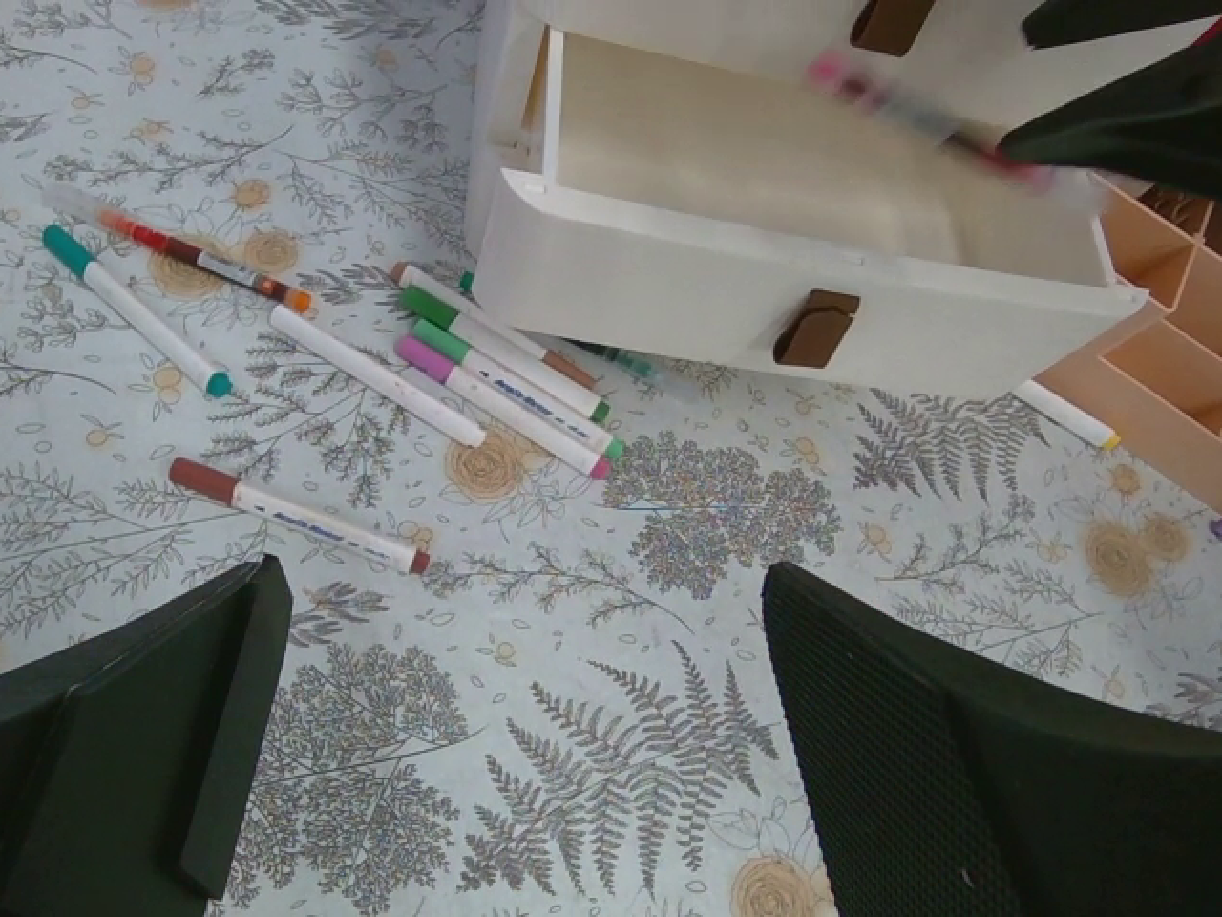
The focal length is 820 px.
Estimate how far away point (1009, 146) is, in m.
0.260
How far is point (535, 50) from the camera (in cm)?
34.7
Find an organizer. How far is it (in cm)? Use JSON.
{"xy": [1205, 377], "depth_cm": 46.4}
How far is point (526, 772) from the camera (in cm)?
35.5
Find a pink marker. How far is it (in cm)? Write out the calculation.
Location: (419, 354)
Edges: (400, 343), (607, 474)
Size in pixels = √((607 − 400)² + (474 − 343)²) = 245 px
True size ≈ 12.3 cm
Depth = focal length × true size / size in pixels = 820 × 12.3 / 245 = 41.2 cm
